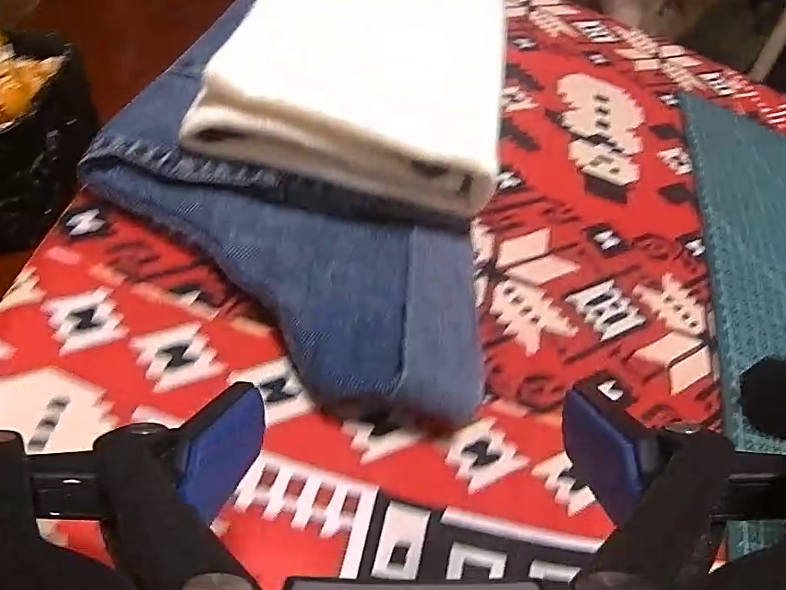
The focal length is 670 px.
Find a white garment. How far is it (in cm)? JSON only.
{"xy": [360, 74], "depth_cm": 29.9}
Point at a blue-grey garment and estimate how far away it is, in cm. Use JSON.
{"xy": [370, 301], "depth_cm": 27.5}
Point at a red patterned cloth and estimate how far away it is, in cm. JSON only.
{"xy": [116, 325], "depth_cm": 25.8}
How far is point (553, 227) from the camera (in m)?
0.366
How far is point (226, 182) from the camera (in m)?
0.296
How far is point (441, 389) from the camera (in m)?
0.244
